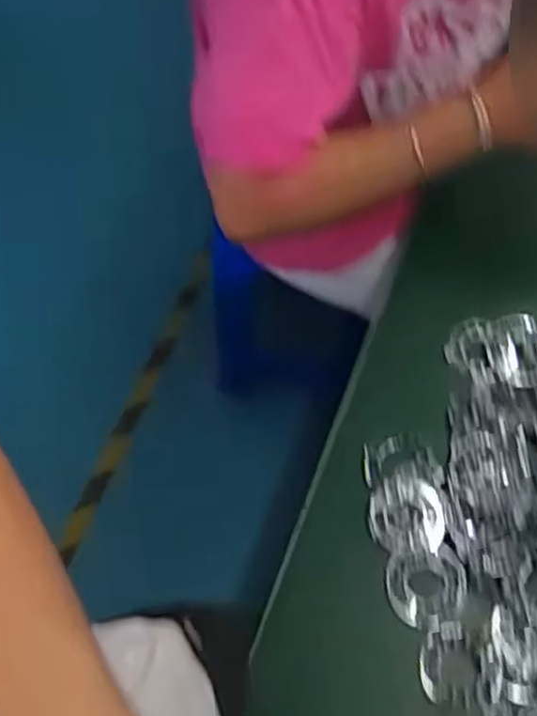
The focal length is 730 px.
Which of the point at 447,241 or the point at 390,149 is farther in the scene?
the point at 447,241

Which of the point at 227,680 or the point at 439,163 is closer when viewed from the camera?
the point at 227,680

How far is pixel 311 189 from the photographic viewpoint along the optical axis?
0.64m

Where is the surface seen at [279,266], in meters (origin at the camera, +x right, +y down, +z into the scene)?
(0.014, -0.125, 1.004)

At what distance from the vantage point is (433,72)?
2.527 feet

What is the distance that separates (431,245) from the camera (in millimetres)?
742

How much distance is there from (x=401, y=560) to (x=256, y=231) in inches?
12.76

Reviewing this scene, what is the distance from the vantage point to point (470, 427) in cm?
62.1

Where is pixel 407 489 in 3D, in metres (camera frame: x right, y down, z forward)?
(0.115, 0.108, 0.608)

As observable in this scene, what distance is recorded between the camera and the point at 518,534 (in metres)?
0.58

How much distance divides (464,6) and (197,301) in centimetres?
102.4

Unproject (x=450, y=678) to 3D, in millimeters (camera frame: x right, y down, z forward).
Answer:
(133, 235, 538)

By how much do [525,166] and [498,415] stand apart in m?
0.23

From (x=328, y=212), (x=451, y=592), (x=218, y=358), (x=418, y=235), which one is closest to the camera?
(x=451, y=592)

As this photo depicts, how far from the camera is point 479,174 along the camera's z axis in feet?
2.22

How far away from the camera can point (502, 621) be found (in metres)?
0.55

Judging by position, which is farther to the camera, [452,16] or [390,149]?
[452,16]

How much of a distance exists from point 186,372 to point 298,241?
83.3cm

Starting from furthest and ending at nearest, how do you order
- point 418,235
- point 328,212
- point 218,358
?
point 218,358
point 418,235
point 328,212

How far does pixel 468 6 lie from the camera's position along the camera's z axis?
2.495 ft

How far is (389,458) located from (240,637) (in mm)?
194

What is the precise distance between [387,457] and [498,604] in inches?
5.70

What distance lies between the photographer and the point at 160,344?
1747mm
